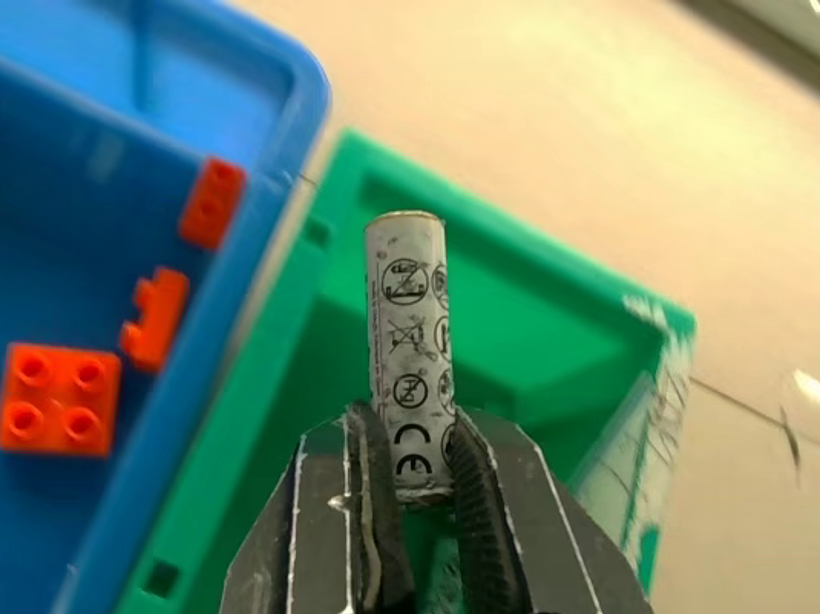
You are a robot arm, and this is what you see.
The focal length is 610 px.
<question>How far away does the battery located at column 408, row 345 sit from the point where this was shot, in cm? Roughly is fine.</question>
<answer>around 10 centimetres</answer>
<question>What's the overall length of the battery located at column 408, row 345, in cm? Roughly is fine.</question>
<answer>around 5 centimetres</answer>
